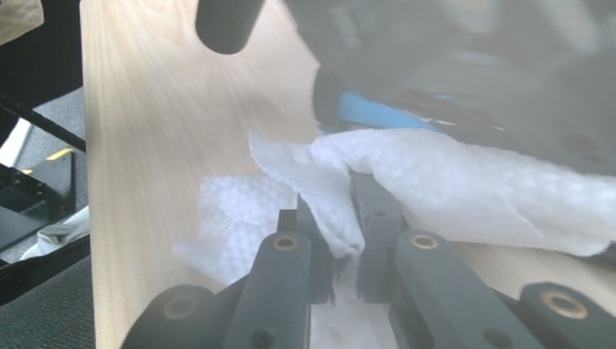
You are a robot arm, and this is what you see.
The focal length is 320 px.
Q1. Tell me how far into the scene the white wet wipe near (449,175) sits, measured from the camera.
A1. About 8.1 cm.

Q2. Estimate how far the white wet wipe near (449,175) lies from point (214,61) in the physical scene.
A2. About 15.6 cm.

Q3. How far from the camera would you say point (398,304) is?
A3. About 6.6 cm.

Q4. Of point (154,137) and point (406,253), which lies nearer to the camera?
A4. Point (406,253).

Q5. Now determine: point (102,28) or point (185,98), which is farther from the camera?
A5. Point (102,28).

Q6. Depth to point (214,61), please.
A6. About 18.8 cm.

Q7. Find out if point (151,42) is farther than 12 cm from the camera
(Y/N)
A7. Y.

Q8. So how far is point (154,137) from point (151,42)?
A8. About 9.5 cm.

